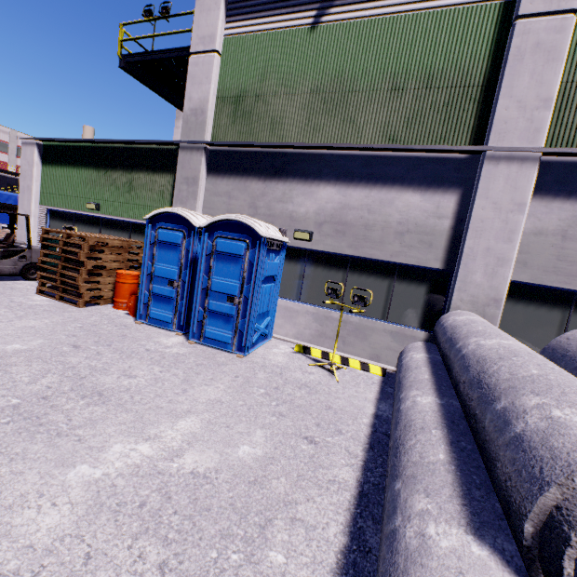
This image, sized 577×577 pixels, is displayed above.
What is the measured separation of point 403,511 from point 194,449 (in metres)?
2.33

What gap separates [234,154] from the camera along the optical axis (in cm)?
849

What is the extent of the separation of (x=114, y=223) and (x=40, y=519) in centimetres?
1014

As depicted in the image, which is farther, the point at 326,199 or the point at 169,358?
the point at 326,199

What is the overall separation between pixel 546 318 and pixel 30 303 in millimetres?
12127

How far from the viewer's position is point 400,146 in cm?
668

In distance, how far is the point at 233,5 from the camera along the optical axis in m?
8.25

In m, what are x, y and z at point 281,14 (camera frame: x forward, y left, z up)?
(7.76, 0.19, 7.19)

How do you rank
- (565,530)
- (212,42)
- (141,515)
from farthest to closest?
(212,42), (141,515), (565,530)

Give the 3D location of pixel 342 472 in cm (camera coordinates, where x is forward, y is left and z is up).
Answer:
(347, -63, -213)

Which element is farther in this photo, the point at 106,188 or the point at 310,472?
the point at 106,188

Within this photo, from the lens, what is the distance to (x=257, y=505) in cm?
283

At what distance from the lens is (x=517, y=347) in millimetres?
3361

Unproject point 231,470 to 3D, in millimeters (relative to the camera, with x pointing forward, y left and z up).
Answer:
(3211, 618, -1956)

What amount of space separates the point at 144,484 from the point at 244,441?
119cm

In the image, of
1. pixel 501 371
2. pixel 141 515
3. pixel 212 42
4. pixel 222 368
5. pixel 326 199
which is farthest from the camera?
pixel 212 42

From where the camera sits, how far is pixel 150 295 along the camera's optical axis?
7379mm

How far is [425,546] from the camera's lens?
1755 millimetres

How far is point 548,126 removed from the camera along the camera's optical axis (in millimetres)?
5795

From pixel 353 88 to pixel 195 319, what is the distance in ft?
21.9

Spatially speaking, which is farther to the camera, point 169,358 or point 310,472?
point 169,358

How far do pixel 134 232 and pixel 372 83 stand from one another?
8529mm

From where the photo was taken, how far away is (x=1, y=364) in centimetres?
453
